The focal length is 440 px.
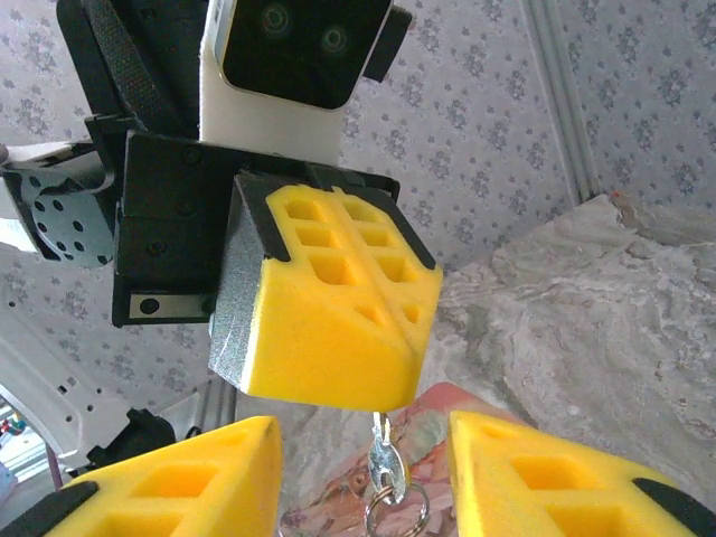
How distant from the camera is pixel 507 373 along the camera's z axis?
482 millimetres

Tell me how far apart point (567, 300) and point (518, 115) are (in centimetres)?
37.3

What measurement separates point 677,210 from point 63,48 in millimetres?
879

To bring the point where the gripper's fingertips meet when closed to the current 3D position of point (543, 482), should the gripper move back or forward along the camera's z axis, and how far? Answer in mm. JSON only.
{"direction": "back", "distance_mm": 20}

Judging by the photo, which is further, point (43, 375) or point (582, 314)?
point (582, 314)

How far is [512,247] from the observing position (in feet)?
2.38

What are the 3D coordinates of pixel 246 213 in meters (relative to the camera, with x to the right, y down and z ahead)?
(-0.027, -0.014, 0.106)

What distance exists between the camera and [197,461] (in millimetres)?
72

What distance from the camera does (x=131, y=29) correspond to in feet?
0.53

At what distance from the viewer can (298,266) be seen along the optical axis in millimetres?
95

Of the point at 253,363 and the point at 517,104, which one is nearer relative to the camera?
the point at 253,363

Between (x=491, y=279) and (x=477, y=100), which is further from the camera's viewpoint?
(x=477, y=100)

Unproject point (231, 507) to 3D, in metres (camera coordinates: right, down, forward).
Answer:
(-0.018, 0.034, 0.061)

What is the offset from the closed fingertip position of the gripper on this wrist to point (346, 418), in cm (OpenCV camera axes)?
(-1.7, 14.7, 43.8)

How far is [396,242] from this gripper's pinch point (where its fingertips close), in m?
0.05

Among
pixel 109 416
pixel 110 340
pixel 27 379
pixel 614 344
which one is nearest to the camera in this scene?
pixel 27 379

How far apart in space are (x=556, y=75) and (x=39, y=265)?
2.890ft

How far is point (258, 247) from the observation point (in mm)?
97

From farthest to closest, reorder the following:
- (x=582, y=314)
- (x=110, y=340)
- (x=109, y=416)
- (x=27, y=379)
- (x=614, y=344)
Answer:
(x=110, y=340) > (x=582, y=314) > (x=614, y=344) > (x=109, y=416) > (x=27, y=379)

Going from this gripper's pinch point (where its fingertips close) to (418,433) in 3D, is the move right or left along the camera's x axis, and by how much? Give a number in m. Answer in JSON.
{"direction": "right", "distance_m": 0.046}

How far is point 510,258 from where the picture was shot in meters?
0.70

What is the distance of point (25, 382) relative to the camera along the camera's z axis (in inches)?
14.76

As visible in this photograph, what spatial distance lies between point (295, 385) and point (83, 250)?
0.629 feet

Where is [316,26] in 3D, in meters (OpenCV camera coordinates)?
(-0.012, -0.069, 0.123)

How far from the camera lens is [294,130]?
0.14 meters

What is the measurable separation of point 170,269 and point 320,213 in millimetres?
55

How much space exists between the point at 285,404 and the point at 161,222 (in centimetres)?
52.5
